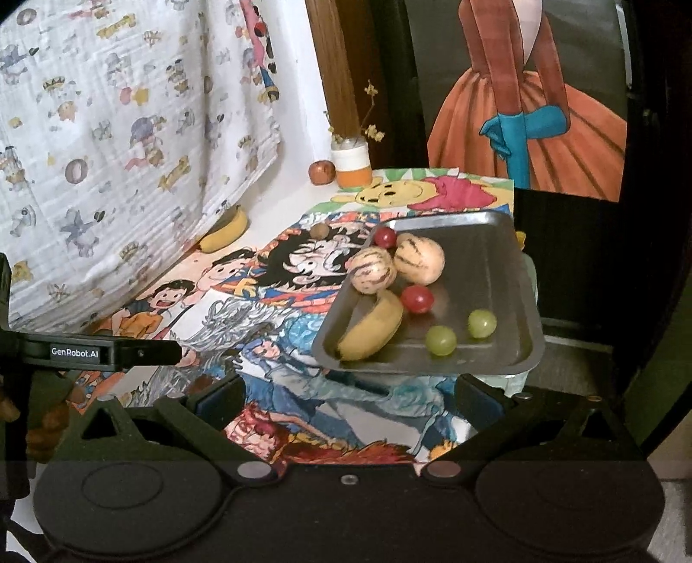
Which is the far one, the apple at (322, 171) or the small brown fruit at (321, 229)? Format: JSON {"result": "apple"}
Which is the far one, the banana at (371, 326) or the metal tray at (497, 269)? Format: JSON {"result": "metal tray"}
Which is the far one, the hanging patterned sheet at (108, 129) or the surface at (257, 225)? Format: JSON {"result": "surface at (257, 225)"}
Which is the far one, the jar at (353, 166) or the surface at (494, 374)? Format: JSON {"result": "jar at (353, 166)"}
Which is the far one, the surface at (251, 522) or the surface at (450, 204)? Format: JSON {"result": "surface at (450, 204)"}
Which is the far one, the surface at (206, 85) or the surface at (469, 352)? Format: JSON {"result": "surface at (206, 85)"}
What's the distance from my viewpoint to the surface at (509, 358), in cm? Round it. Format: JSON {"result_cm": 24}
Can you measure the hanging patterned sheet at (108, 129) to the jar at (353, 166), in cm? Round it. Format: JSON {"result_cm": 49}
